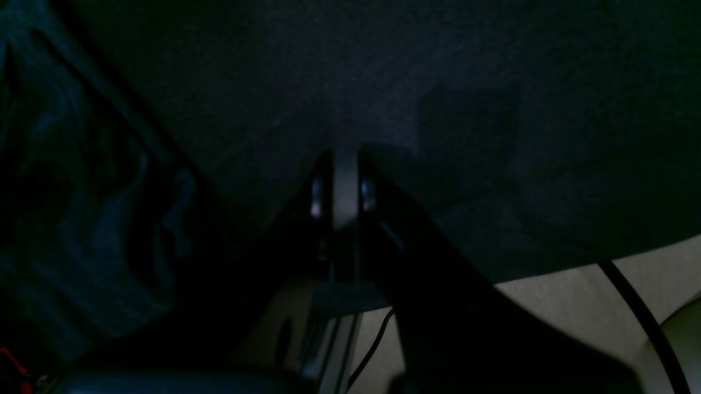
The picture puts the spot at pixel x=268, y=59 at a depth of 12.4 centimetres.
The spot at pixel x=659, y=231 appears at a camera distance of 13.3 centimetres.
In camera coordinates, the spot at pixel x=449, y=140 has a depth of 12.9 centimetres.
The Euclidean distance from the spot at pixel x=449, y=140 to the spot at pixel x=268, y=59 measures 8.3 centimetres.
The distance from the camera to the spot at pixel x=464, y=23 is 10.8 centimetres.
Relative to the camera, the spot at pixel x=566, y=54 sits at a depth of 10.8 centimetres.
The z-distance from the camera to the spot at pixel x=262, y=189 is 15.6 centimetres.
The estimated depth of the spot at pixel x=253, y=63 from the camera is 12.6 centimetres.
